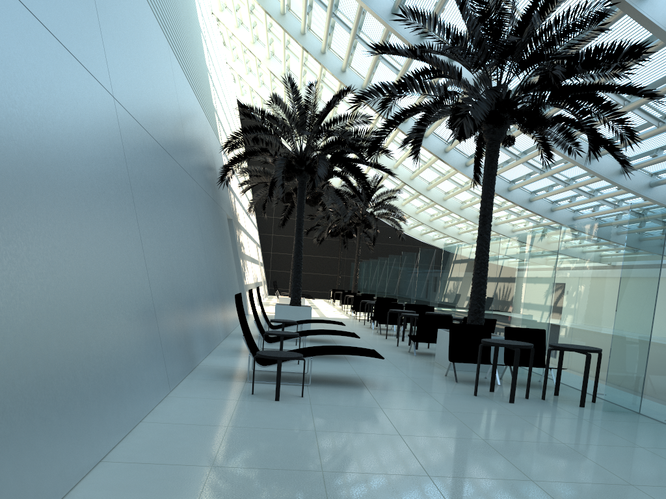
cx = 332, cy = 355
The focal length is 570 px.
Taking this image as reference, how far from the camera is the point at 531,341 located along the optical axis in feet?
30.8

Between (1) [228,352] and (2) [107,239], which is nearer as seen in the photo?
(2) [107,239]

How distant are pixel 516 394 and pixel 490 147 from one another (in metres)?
4.70

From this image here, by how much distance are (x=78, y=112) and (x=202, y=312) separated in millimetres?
5128

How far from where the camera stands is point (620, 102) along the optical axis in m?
12.8

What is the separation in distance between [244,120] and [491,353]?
111 ft

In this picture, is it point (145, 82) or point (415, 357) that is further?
point (415, 357)

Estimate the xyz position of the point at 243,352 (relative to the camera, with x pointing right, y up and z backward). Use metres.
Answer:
(-1.63, 0.04, -10.35)

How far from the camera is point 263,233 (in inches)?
1559

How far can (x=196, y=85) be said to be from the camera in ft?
48.2

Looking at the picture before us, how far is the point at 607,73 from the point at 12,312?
10726 mm

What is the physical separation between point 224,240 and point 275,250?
81.6ft

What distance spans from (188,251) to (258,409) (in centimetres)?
425

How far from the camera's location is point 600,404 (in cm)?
785

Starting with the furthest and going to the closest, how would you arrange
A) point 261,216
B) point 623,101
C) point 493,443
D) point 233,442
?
point 261,216, point 623,101, point 493,443, point 233,442

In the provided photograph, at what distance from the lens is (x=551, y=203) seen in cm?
2211

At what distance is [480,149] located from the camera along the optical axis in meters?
11.7

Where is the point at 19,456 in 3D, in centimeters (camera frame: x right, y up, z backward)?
(-166, -54, -301)

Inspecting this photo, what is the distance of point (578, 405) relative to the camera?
300 inches

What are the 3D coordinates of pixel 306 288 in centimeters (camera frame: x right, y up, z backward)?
(-192, 475, -4033)

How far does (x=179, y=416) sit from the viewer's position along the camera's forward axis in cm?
556

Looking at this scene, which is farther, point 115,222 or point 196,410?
point 196,410

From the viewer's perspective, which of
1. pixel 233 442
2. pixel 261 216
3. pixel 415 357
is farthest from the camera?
pixel 261 216
